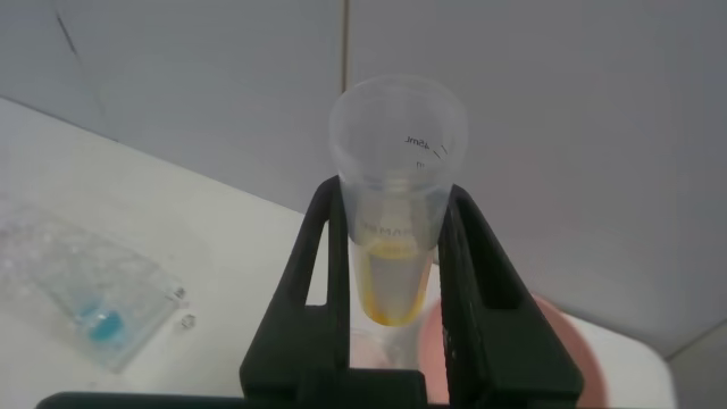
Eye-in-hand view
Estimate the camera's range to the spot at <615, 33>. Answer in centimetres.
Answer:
It's about 24.2 centimetres away.
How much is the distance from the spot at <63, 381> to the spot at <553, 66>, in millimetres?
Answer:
About 499 millimetres, straight-line.
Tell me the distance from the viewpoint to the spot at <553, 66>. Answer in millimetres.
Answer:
It's about 268 millimetres away.
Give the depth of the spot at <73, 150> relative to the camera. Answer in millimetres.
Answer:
Approximately 577 millimetres.
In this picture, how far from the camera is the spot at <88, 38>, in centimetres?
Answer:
Its depth is about 45.3 centimetres.
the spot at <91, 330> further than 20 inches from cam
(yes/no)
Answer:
No.
